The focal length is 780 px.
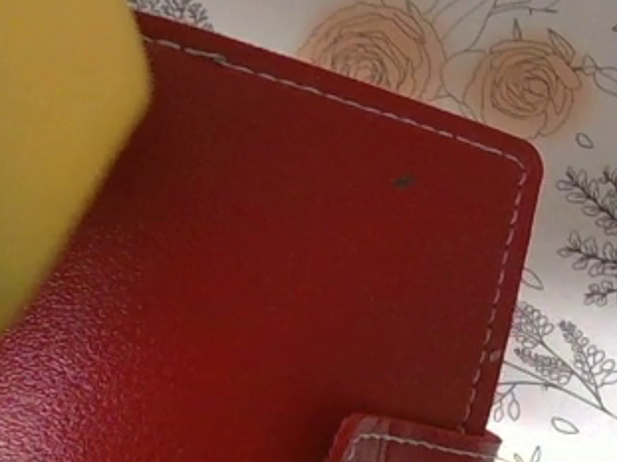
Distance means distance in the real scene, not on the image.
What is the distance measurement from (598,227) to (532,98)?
0.04m

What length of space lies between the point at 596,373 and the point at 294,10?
12.4cm

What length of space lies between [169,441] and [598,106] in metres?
0.14

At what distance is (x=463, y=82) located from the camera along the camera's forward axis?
0.20m

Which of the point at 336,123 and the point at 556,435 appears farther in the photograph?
the point at 556,435

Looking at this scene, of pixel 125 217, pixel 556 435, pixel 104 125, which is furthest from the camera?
pixel 556 435

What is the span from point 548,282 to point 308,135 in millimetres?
116

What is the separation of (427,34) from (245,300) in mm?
130

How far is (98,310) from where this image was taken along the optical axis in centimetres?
9.4

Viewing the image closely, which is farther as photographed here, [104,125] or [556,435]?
[556,435]

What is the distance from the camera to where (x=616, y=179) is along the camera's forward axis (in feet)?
0.62

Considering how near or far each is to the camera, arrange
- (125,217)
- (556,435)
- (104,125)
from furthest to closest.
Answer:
1. (556,435)
2. (125,217)
3. (104,125)

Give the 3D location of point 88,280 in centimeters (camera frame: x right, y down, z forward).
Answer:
(-2.6, 0.6, 9.3)

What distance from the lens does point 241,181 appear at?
9.5cm

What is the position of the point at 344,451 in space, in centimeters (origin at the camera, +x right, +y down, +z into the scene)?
(0.4, 2.7, 9.5)

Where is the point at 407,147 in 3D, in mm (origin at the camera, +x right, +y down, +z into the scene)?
(12, -10, 97)

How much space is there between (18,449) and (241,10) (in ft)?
0.51

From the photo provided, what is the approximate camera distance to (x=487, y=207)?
0.10 m

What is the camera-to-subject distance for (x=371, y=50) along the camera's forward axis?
0.683 feet

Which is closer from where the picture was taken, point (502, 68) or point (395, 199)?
point (395, 199)

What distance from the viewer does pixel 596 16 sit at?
0.633ft

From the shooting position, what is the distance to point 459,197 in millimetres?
98

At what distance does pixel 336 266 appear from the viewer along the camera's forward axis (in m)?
0.10
